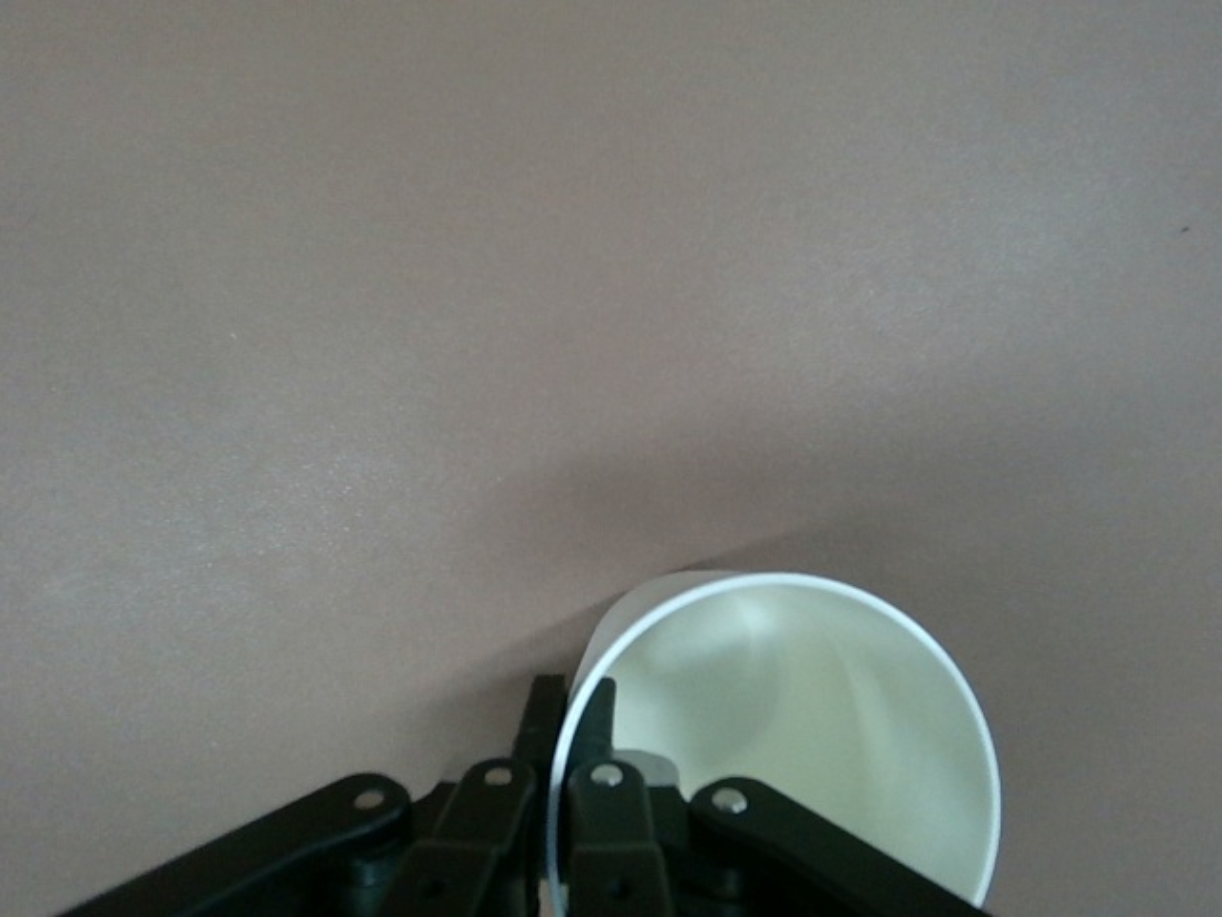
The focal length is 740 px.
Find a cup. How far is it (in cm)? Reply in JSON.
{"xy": [783, 679], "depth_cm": 19.6}
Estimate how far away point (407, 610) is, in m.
0.20
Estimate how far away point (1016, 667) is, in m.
0.21
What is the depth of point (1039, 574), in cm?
21.7
